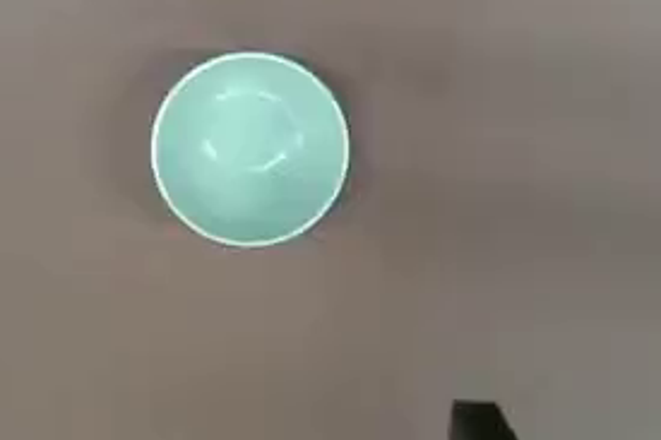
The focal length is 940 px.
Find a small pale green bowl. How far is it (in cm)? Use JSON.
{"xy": [251, 135], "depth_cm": 60.4}
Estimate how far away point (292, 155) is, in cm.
60.1
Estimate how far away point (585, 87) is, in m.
0.612
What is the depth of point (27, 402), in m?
0.648
